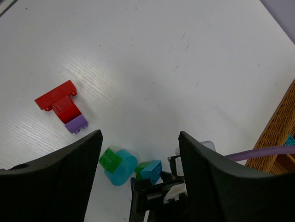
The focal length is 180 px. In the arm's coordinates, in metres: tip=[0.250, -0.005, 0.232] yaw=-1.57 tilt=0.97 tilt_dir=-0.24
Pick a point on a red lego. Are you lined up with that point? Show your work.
Red lego: pixel (58, 99)
Going straight down, the gripper lands at: (107, 125)
Offset right in the image ≈ -0.087 m
Offset up in the image ≈ 0.043 m
Image right, in the arm's axes = (cos(yaw), sin(yaw)) = (cos(-1.57), sin(-1.57)) = (0.001, -1.000)
Image up, in the arm's axes = (-sin(yaw), cos(yaw)) = (1.000, 0.001)
Move = offset right · image right + offset up · image up = -0.087 · (0.001, -1.000) + 0.043 · (1.000, 0.001) = (0.043, 0.087) m
Goal = tip + move = (0.250, -0.005) + (0.043, 0.087) = (0.293, 0.082) m
Distance to move = √(0.043² + 0.087²) = 0.097 m
Lined up (within 0.02 m)? 0.097 ≥ 0.02, so no
